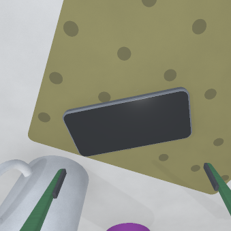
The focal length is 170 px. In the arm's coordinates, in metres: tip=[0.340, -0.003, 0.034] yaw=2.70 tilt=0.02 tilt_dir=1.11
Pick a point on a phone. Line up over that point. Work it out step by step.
Phone: at (130, 122)
Going straight down, the gripper lands at: (133, 116)
Offset right in the picture ~ -0.004 m
Offset up in the picture ~ -0.008 m
Picture right, in the arm's axes = (cos(yaw), sin(yaw)) = (cos(2.70), sin(2.70)) = (-0.904, 0.427)
Picture up, in the arm's axes = (-sin(yaw), cos(yaw)) = (-0.427, -0.904)
Move = offset right * picture right + offset up * picture up = -0.004 * (-0.904, 0.427) + (-0.008) * (-0.427, -0.904) = (0.007, 0.006) m
Target = tip + move = (0.340, -0.003) + (0.007, 0.006) = (0.347, 0.003) m
Distance to move = sqrt(0.007**2 + 0.006**2) = 0.009 m
Already lined up (within 0.02 m)? 0.009 < 0.02, so yes
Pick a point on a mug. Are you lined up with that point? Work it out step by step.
Mug: at (25, 201)
Going straight down, the gripper lands at: (133, 116)
Offset right in the picture ~ -0.113 m
Offset up in the picture ~ -0.063 m
Picture right, in the arm's axes = (cos(yaw), sin(yaw)) = (cos(2.70), sin(2.70)) = (-0.904, 0.427)
Picture up, in the arm's axes = (-sin(yaw), cos(yaw)) = (-0.427, -0.904)
Move = offset right * picture right + offset up * picture up = -0.113 * (-0.904, 0.427) + (-0.063) * (-0.427, -0.904) = (0.129, 0.009) m
Target = tip + move = (0.340, -0.003) + (0.129, 0.009) = (0.469, 0.006) m
Distance to move = sqrt(0.129**2 + 0.009**2) = 0.129 m
Lined up (within 0.02 m)? 0.129 >= 0.02, so no
